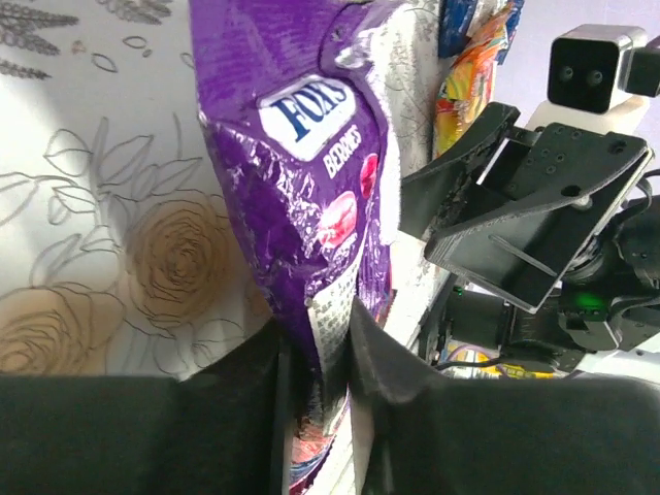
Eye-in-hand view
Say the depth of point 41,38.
Around 7.6 centimetres
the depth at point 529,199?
Around 19.7 centimetres
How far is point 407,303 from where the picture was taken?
Around 34.9 centimetres
